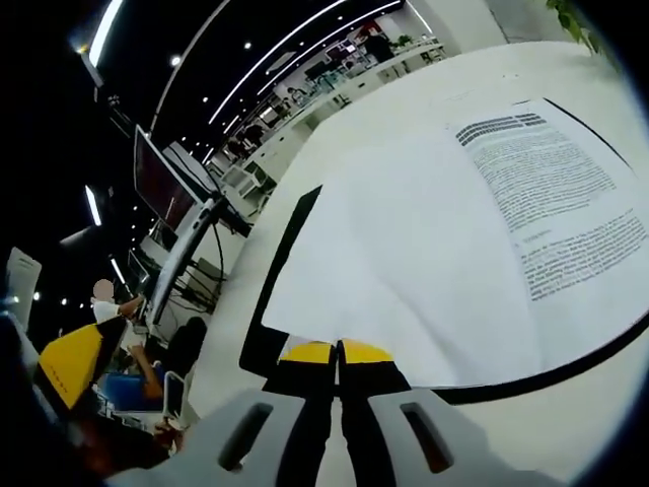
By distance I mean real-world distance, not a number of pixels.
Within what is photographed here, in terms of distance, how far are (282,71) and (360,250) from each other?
670.4cm

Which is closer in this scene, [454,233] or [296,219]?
[454,233]

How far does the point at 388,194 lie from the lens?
8.93 inches

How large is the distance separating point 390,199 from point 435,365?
0.170 m

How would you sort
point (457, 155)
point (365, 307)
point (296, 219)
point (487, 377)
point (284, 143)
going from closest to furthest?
point (487, 377) < point (365, 307) < point (457, 155) < point (296, 219) < point (284, 143)

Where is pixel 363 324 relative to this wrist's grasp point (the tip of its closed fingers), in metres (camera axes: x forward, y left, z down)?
(0.026, -0.019, -0.006)

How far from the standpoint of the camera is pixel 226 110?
14.351 feet

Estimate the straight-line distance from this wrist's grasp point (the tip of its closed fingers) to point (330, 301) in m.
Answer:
0.068

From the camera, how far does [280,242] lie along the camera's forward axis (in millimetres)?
347

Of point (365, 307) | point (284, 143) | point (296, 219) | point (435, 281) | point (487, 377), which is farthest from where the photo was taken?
point (284, 143)

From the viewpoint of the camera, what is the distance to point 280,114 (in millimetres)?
5106

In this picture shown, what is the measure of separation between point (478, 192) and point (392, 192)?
97mm

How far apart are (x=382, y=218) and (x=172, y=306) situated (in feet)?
5.613

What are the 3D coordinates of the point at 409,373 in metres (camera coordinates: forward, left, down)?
(0.107, -0.046, 0.075)

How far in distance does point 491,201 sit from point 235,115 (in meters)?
6.367

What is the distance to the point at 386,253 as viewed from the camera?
0.588 feet

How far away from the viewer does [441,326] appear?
11.2 cm

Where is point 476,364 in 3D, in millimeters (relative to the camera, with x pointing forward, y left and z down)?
(83, -77, 62)

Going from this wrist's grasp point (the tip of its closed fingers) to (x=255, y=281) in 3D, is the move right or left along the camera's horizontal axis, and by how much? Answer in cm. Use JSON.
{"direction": "left", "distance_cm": 12.9}

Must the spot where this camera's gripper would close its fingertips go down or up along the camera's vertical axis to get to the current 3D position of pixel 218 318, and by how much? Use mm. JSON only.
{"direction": "down", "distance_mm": 68}

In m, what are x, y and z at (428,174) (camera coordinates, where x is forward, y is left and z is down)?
(0.201, -0.101, -0.079)

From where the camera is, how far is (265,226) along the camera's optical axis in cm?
45.6

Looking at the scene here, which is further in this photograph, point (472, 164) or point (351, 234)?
point (351, 234)

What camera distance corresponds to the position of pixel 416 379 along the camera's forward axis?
0.335 feet

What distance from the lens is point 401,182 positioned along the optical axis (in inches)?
8.83

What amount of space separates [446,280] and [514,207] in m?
0.079
